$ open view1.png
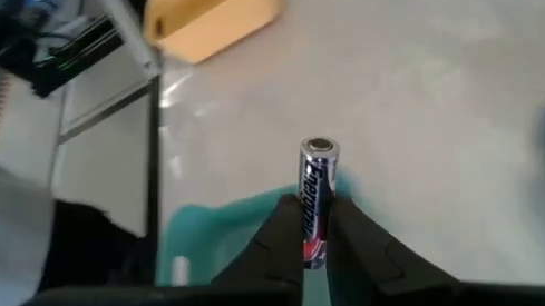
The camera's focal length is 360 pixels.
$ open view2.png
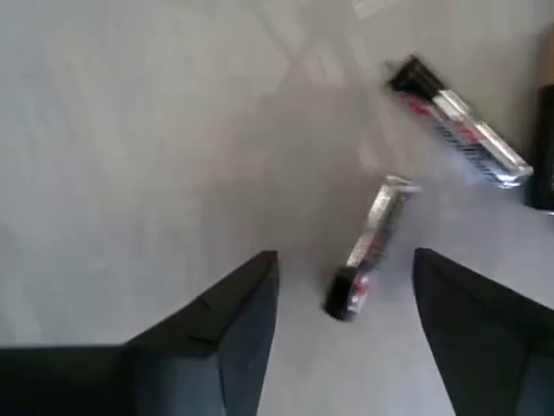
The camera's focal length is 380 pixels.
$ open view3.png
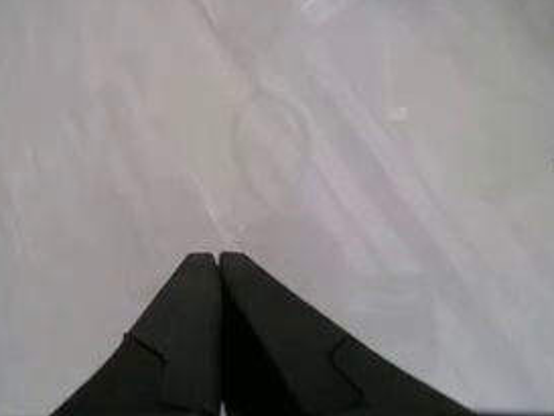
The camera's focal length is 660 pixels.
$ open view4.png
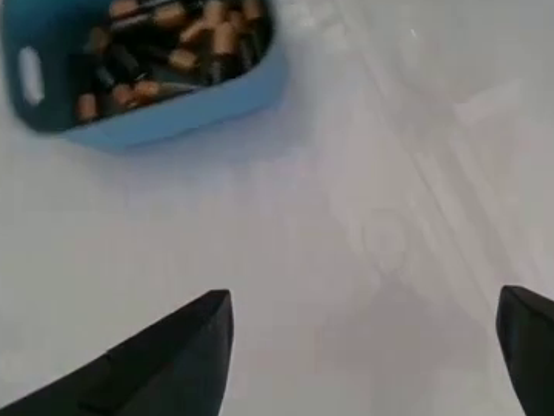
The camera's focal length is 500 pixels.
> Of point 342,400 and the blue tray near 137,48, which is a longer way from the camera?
The blue tray near 137,48
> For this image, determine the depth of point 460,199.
28.3 cm
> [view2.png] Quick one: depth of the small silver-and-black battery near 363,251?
10.4 cm
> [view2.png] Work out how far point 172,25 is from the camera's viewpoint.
9.6 cm
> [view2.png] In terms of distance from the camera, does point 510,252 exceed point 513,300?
Yes
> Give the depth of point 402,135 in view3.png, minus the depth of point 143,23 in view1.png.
-23.1 cm
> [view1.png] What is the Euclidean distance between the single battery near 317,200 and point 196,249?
22.7 cm
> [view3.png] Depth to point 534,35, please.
23.6 cm
